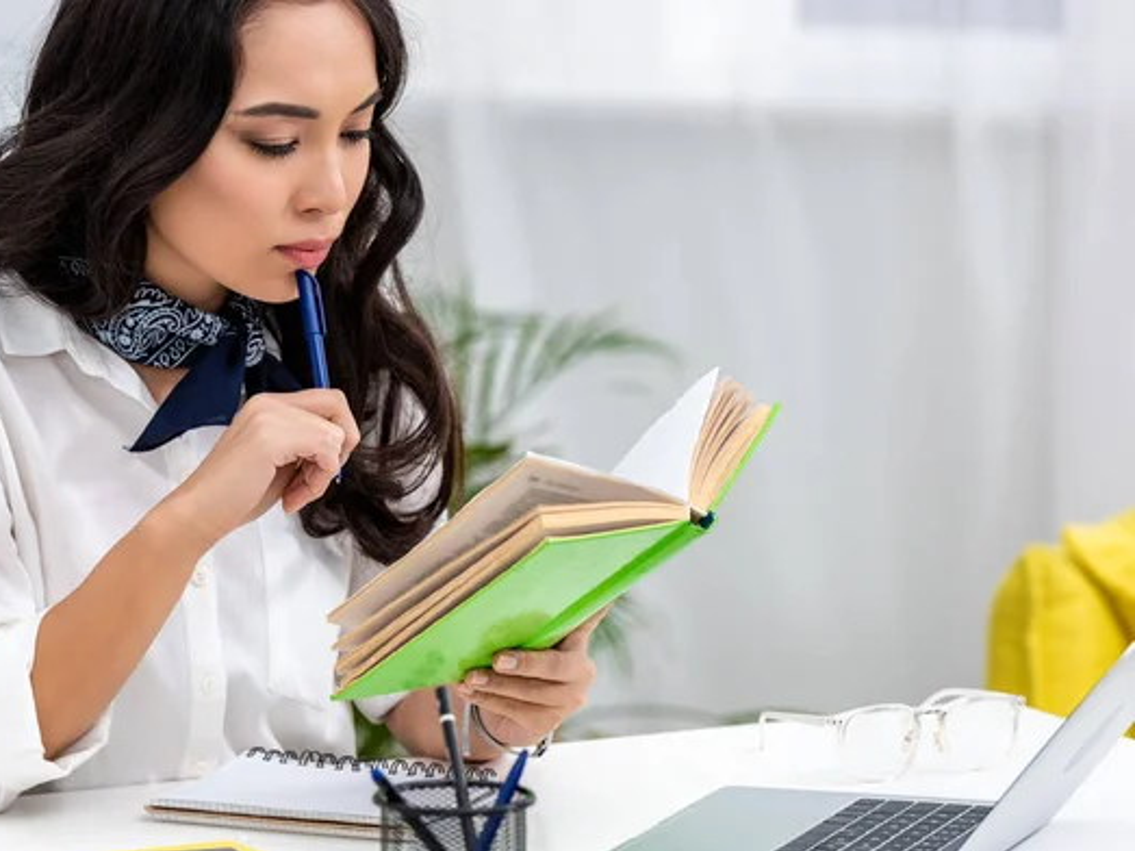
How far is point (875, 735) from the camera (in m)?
2.121
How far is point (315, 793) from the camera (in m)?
1.959
